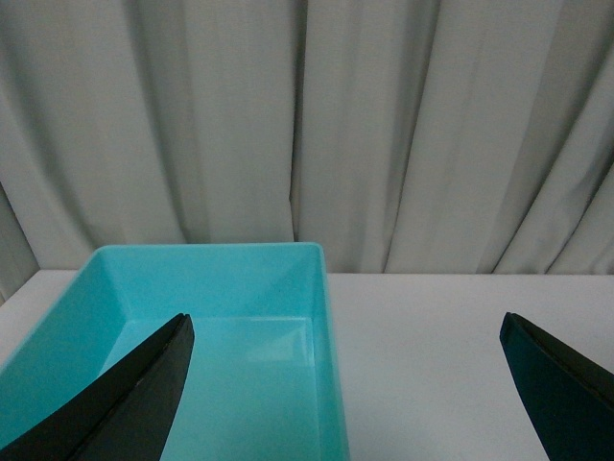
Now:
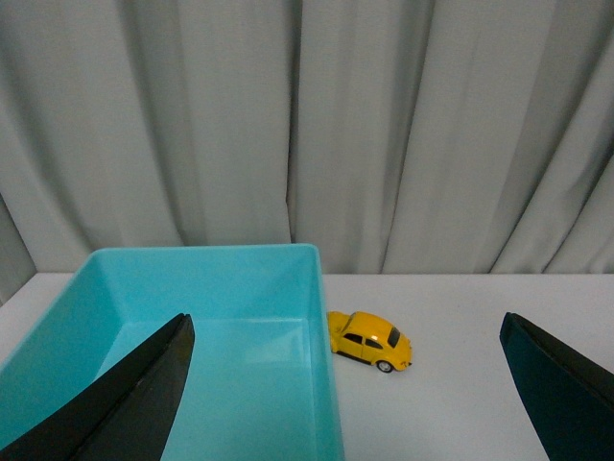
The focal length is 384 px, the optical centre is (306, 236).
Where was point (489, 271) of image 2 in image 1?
[492, 271]
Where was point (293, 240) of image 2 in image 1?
[296, 238]
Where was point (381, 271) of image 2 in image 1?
[384, 270]
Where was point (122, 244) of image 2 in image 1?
[125, 241]
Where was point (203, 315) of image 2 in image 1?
[206, 313]
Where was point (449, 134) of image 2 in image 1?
[453, 134]
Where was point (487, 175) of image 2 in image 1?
[491, 175]
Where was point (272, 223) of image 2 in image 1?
[276, 221]
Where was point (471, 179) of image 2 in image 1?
[475, 179]
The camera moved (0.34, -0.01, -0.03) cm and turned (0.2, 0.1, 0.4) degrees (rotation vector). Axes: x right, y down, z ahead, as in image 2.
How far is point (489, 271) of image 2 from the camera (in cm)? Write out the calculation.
Match in image 1: (492, 271)
Lens distortion: small
Corrected for the turn = (492, 271) rotated by (-0.2, -0.1, -0.4) degrees = (491, 271)
Shift in x = 491 - 489 = 2 px, too small to triangulate
Estimated depth ≈ 55.0 cm
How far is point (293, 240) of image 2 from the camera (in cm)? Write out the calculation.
Match in image 1: (296, 238)
Lens distortion: small
Corrected for the turn = (296, 238) rotated by (-0.2, -0.1, -0.4) degrees = (295, 239)
Shift in x = 295 - 293 = 2 px, too small to triangulate
Estimated depth ≈ 50.8 cm
